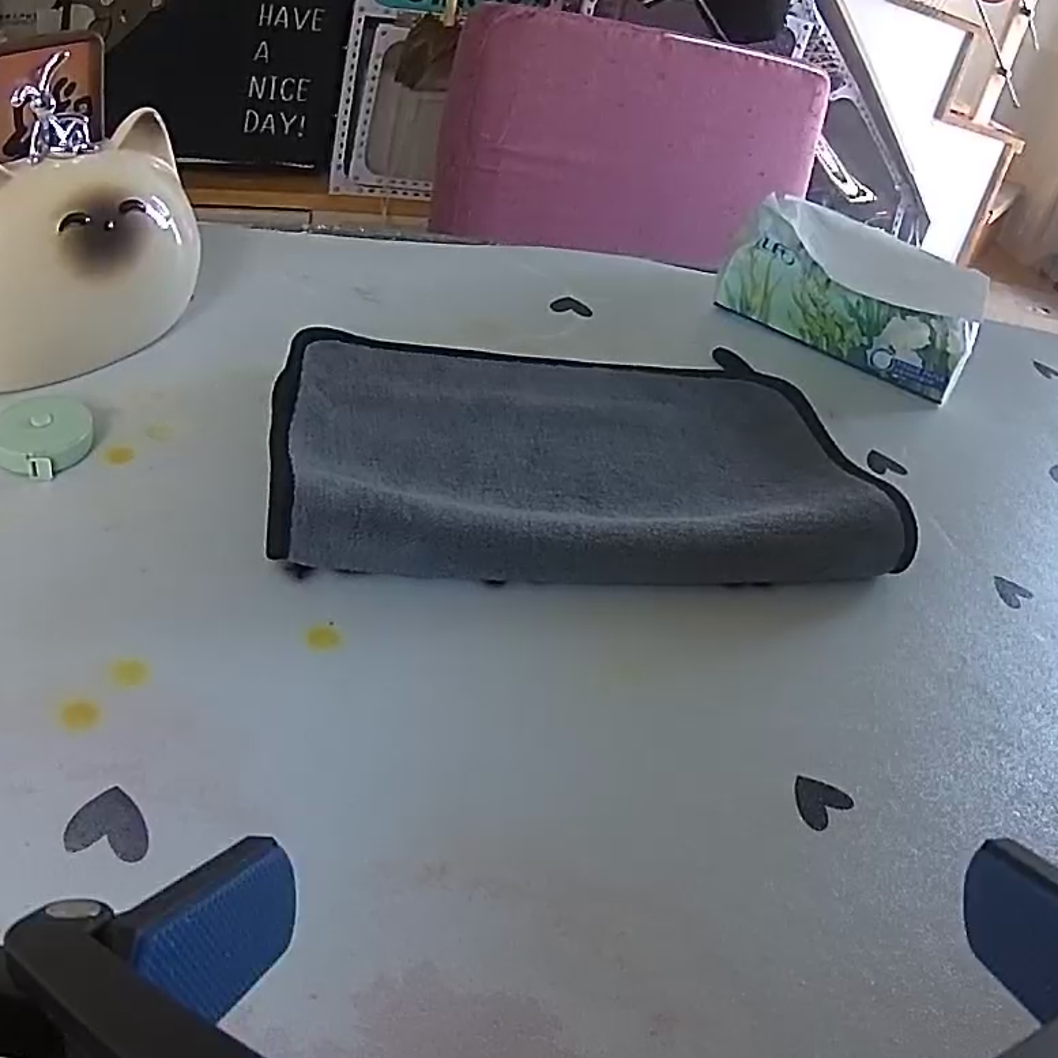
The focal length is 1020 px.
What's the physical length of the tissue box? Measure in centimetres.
17.0 cm
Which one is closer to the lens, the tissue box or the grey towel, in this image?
the grey towel
